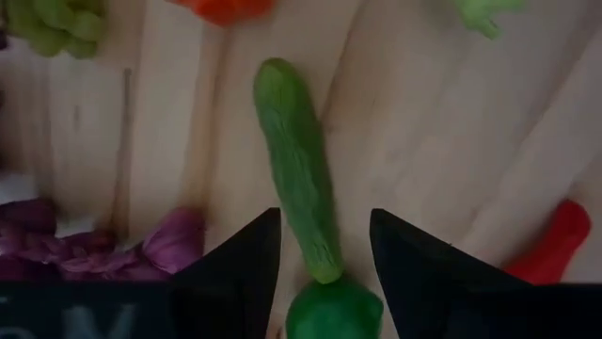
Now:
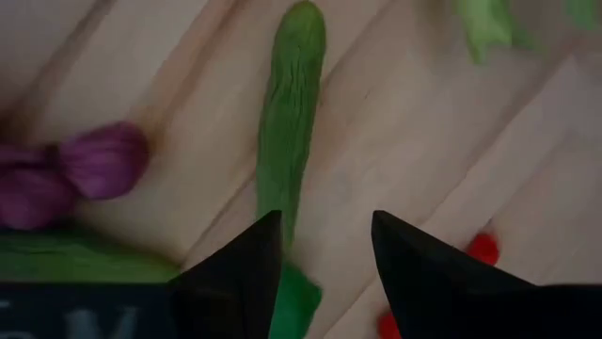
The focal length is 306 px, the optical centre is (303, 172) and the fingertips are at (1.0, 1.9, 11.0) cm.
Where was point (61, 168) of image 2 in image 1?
[150, 261]
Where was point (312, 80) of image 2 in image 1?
[303, 130]
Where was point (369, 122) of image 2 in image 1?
[385, 131]
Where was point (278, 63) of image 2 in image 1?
[266, 129]
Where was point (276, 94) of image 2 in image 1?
[275, 158]
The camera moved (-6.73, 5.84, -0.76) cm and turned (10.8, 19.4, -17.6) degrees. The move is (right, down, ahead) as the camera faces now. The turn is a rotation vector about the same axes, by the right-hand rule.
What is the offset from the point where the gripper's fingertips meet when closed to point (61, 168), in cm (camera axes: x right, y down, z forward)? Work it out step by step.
Match in image 1: (150, 261)
Lens distortion: small
Corrected for the turn = (150, 261) rotated by (-10.8, -19.4, 17.6) degrees = (-75, 275)
Disparity in x = -75 - 61 = -136 px
Pixels from centre = -75 - 303 = -378 px
Depth = (focal length * move right - pixels from centre * move ahead) / disparity = (306 * (-6.73) - (-378) * (-0.76)) / (-136) = (-2059.38 - 287.28) / (-136) = -2346.66 / (-136) = 17.3 cm
Right of the camera ~ -13.9 cm
Down from the camera ~ -0.2 cm
Offset = (right, down, depth) - fingertips = (-13.9, -0.2, 17.3) - (1.0, 1.9, 11.0) = (-14.9, -2.1, 6.3) cm
Between the fingers? no
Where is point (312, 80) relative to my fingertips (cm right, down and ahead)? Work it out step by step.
Match in image 1: (303, 130)
Lens distortion: small
Corrected for the turn = (303, 130) rotated by (-10.8, -19.4, 17.6) degrees = (202, 172)
Disparity in x = 202 - 312 = -110 px
Pixels from centre = 202 - 303 = -101 px
Depth = (focal length * move right - pixels from centre * move ahead) / disparity = (306 * (-6.73) - (-101) * (-0.76)) / (-110) = (-2059.38 - 76.76) / (-110) = -2136.14 / (-110) = 19.4 cm
Right of the camera = (x - centre x) * depth / focal length = (312 - 303) * 19.4 / 306 = 0.6 cm
Down from the camera = (y - centre y) * depth / focal length = (80 - 172) * 19.4 / 306 = -5.8 cm
Offset = (right, down, depth) - fingertips = (0.6, -5.8, 19.4) - (1.0, 1.9, 11.0) = (-0.4, -7.7, 8.4) cm
Between the fingers? no
